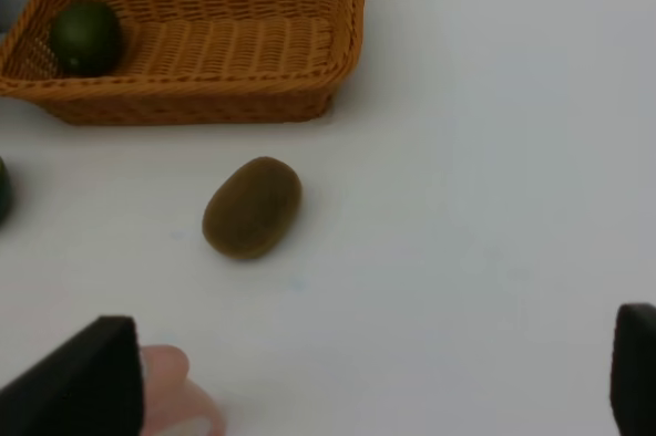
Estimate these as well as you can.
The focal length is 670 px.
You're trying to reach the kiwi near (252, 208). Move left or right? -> left
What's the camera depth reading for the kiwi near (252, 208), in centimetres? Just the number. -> 45.5
